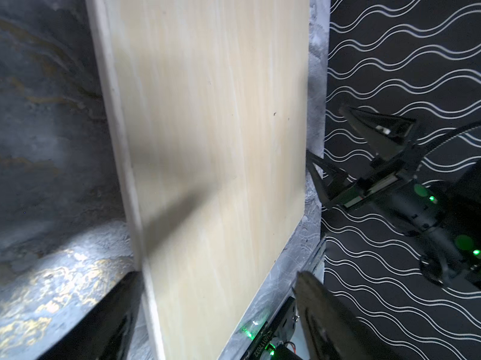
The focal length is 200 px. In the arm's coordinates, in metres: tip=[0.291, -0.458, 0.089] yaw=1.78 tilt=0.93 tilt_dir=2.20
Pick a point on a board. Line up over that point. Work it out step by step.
Board: at (203, 65)
Going straight down, the gripper lands at: (173, 256)
Error right in the picture ≈ 0.026 m
Error up in the picture ≈ 0.106 m
Picture right, in the arm's axes = (cos(yaw), sin(yaw)) = (cos(1.78), sin(1.78)) = (-0.208, 0.978)
Picture up, in the arm's axes = (-sin(yaw), cos(yaw)) = (-0.978, -0.208)
Move = error right · picture right + error up · picture up = 0.026 · (-0.208, 0.978) + 0.106 · (-0.978, -0.208) = (-0.109, 0.003) m
Goal = tip + move = (0.291, -0.458) + (-0.109, 0.003) = (0.182, -0.455) m
Distance to move = √((-0.109)² + 0.003²) = 0.109 m
Lined up to begin with (within 0.02 m)? 0.109 ≥ 0.02, so no
